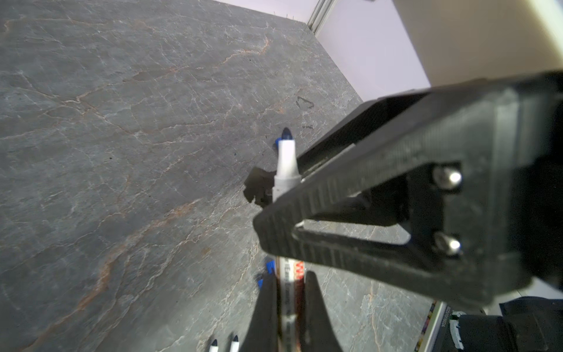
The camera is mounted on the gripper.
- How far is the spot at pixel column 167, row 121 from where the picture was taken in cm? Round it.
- Roughly 26 cm.
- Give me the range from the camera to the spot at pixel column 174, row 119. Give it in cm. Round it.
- The depth is 26 cm.
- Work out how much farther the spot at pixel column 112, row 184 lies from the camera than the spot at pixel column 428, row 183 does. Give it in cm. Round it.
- About 13 cm.
